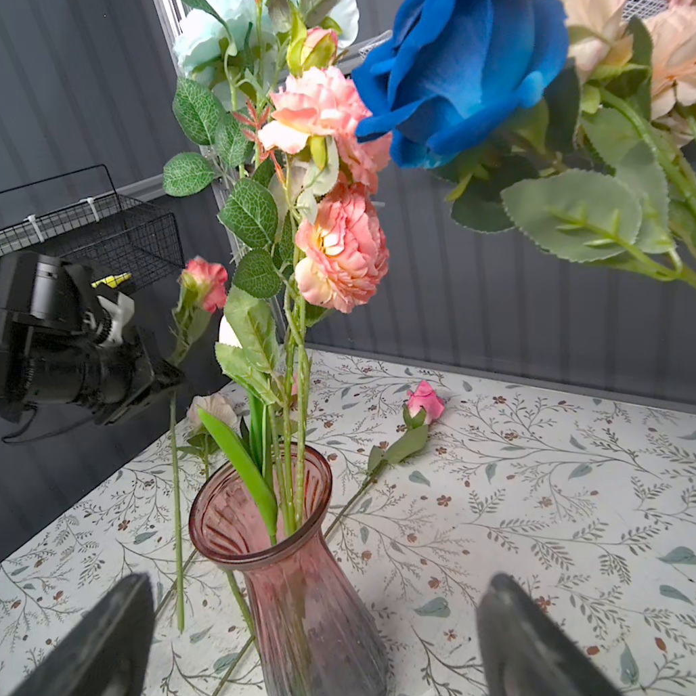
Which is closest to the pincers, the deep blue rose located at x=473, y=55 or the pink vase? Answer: The deep blue rose.
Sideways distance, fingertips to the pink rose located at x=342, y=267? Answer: 1.8 cm right.
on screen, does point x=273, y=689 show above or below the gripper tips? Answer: Below.
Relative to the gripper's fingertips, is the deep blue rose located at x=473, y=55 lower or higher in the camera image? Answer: Higher.
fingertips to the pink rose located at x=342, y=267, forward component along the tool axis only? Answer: 19.7 cm.
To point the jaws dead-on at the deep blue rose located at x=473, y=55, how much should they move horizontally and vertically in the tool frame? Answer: 5.1 cm right / 9.8 cm up.
